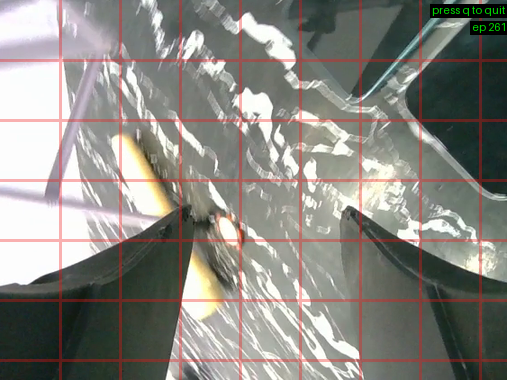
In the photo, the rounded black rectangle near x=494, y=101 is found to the right of the gripper.
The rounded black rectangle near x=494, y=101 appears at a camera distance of 15.0 cm.
